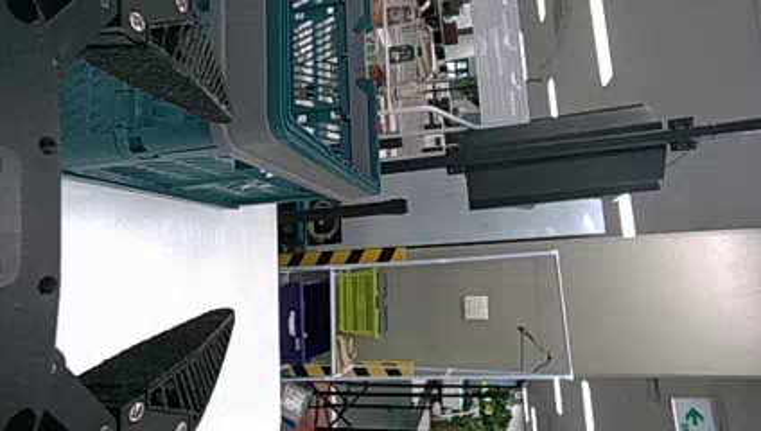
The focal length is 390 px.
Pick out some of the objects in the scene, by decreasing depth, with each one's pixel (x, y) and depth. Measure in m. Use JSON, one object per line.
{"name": "lime green crate", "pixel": [359, 307], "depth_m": 1.941}
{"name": "teal plastic crate", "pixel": [316, 101], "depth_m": 0.607}

